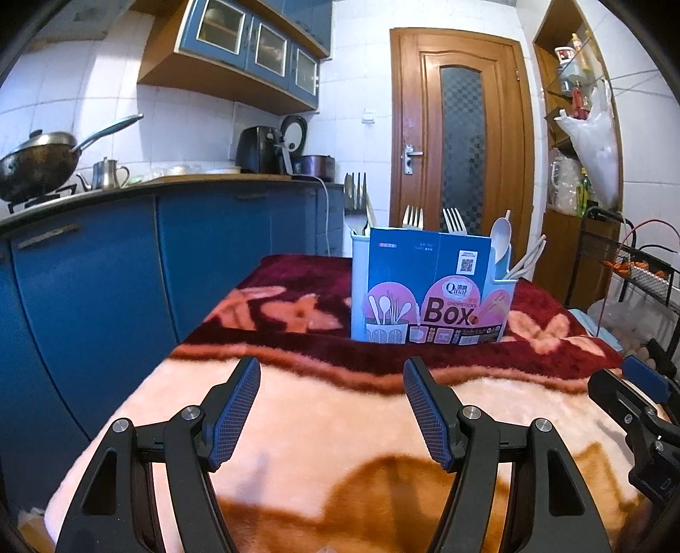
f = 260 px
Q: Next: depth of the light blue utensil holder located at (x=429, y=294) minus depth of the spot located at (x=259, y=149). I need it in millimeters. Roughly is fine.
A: -817 mm
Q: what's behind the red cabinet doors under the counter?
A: the cabinet doors under the counter are actually blue, and they're closed so you can't see inside.
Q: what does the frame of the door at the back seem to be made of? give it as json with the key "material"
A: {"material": "wood"}
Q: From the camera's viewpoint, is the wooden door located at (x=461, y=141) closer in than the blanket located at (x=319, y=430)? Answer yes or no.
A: no
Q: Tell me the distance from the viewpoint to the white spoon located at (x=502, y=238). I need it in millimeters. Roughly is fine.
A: 272 mm
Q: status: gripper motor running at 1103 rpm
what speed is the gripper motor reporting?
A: the gripper motor is reporting 1103 rpm.
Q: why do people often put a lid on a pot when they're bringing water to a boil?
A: a lid traps heat and steam, so the water boils faster and uses less energy.
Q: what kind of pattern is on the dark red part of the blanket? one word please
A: floral
